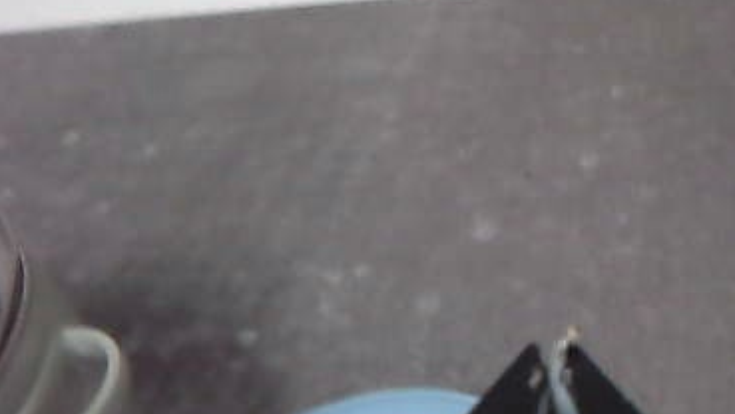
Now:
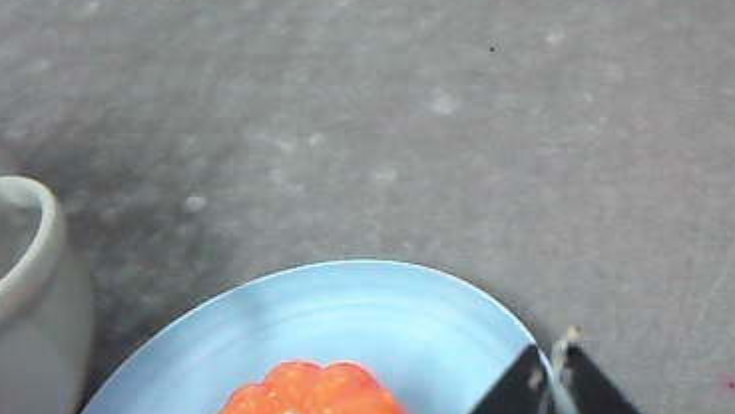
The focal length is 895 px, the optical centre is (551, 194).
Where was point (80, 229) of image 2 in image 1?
[139, 370]
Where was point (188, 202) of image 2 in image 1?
[240, 337]
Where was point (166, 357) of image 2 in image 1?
out of view
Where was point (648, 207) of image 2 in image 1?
[687, 327]
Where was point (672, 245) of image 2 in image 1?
[713, 365]
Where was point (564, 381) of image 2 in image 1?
on the gripper
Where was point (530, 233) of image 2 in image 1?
hidden
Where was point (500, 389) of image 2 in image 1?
on the gripper
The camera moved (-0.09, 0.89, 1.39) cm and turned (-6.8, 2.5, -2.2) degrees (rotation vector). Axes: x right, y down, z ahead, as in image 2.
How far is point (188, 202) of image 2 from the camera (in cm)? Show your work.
Match in image 1: (240, 337)
Lens distortion: small
Corrected for the turn = (240, 337) rotated by (6.8, -2.5, 2.2) degrees = (196, 218)
Shift in y = 218 - 202 = 16 px
Pixels from centre = 218 - 194 = 24 px
Depth = (focal length * move down - pixels from centre * move ahead) / shift = (895 * 0.89 - 24 * 1.39) / 16 = (796.55 - 33.36) / 16 = 763.19 / 16 = 47.7 cm
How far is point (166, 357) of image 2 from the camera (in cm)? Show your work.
Match in image 1: out of view, so can't triangulate
Estimated depth ~ 38.0 cm
